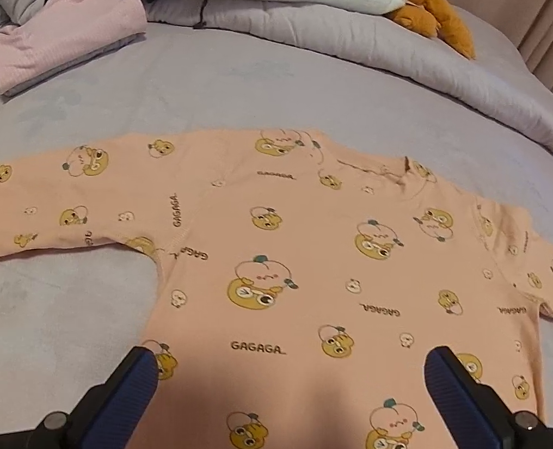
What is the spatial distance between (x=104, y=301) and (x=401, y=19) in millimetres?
769

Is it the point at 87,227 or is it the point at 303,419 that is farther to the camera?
the point at 87,227

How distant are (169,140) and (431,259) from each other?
278mm

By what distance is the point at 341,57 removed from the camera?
1.765ft

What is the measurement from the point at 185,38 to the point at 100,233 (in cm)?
41.3

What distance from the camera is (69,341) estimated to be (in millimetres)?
182

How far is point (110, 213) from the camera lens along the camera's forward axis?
24.9 cm

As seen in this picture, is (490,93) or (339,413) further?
(490,93)

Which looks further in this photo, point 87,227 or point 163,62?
point 163,62

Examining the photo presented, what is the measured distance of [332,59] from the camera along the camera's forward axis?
53.3cm

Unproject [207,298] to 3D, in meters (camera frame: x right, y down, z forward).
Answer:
(-0.048, 0.050, 0.221)

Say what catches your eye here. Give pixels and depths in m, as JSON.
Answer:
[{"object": "rolled lilac quilt", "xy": [458, 81], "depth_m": 0.518}, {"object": "folded pink garment", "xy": [66, 31], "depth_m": 0.353}, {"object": "lilac bed sheet", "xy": [22, 326], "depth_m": 0.177}, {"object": "peach long-sleeved shirt", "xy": [295, 282], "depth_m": 0.244}]

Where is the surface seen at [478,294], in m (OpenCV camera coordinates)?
(0.194, 0.064, 0.274)

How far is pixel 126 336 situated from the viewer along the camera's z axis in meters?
0.194

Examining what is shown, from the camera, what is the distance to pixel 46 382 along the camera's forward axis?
16.0 cm

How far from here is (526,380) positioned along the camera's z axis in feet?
0.722

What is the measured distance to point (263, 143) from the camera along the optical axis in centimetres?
33.7

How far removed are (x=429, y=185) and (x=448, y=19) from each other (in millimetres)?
578
